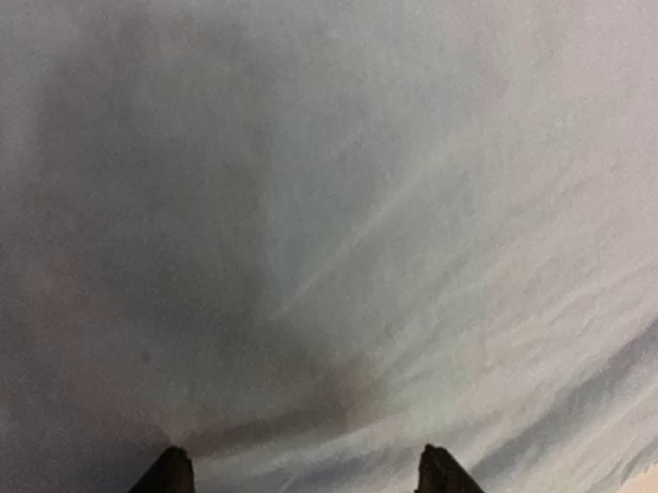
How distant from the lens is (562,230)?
0.11m

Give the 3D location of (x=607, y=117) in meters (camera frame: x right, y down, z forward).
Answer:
(0.068, -0.030, 0.105)

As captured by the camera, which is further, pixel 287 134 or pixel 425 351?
pixel 425 351

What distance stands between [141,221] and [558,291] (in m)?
0.10

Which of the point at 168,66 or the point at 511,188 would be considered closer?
the point at 168,66

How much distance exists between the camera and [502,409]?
125 millimetres

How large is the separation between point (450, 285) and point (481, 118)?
3.6 centimetres

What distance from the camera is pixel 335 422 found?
107 mm

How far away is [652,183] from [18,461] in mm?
172

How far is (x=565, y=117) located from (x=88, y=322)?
10.7cm

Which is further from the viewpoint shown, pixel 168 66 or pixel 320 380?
pixel 320 380

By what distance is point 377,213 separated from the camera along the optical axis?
9.3 cm

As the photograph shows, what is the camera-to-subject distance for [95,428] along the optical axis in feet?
0.29

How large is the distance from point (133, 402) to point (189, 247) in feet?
0.11

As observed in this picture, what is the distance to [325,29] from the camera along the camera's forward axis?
0.08 metres

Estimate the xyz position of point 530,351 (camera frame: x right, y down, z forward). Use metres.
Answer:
(0.052, 0.028, 0.120)

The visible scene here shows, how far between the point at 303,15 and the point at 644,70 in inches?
3.56

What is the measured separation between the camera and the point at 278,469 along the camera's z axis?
106 mm

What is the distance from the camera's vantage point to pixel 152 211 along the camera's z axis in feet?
0.26

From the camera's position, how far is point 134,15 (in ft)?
0.22

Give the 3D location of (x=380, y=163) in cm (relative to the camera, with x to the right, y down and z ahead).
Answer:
(0.9, -1.5, 8.9)
